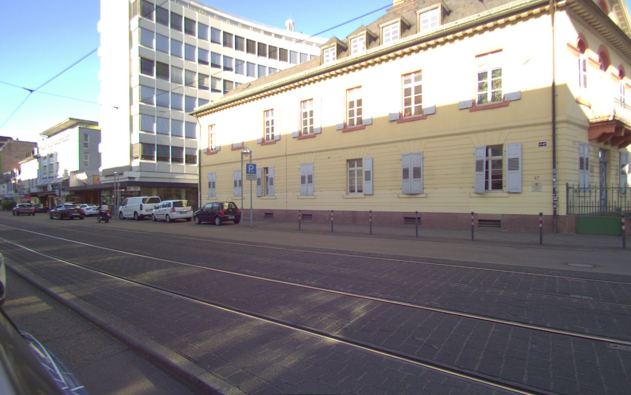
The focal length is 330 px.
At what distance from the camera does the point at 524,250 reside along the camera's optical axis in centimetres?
947

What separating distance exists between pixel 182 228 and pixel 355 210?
10604 mm

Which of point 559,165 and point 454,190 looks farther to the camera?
point 454,190

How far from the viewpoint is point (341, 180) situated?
1928 centimetres

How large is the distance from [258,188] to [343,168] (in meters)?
7.44

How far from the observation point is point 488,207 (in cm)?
1437

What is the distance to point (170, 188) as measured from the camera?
3862 cm

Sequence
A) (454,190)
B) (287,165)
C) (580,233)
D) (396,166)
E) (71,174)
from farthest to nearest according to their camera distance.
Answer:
(71,174), (287,165), (396,166), (454,190), (580,233)

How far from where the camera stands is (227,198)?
86.1ft

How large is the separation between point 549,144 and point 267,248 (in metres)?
11.8

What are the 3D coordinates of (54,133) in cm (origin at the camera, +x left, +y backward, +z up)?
(4782, -6121, 1142)

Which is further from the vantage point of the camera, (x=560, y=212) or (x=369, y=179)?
(x=369, y=179)

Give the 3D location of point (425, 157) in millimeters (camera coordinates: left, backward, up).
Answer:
(-5665, -16142, 1870)

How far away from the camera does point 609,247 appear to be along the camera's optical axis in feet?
31.2

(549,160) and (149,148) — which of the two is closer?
(549,160)

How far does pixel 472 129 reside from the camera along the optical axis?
14717 millimetres

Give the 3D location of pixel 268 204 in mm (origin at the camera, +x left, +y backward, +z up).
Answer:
(3029, -23309, -546)

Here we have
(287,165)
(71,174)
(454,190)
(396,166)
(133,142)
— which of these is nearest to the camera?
(454,190)

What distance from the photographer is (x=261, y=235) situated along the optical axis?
14.9 m

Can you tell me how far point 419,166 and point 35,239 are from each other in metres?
17.0

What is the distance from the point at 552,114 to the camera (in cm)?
1294

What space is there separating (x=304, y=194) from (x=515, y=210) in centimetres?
1158

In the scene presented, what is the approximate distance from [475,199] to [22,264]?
1586 centimetres
